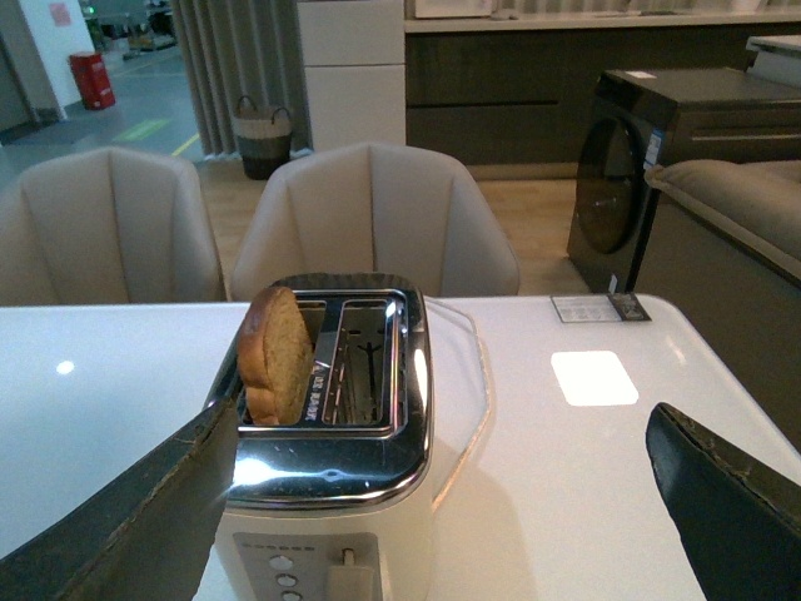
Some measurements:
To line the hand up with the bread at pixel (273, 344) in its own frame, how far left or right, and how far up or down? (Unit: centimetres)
left 9.3 centimetres, then down 11.9 centimetres
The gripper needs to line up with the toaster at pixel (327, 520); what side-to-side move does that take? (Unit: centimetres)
left 4.7 centimetres
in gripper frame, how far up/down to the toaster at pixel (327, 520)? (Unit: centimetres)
down 16.2 centimetres
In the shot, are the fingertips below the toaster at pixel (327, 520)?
no
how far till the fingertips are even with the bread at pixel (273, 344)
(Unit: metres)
0.199 metres
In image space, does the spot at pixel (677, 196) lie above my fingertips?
yes
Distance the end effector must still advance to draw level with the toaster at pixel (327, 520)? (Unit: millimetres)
97 millimetres
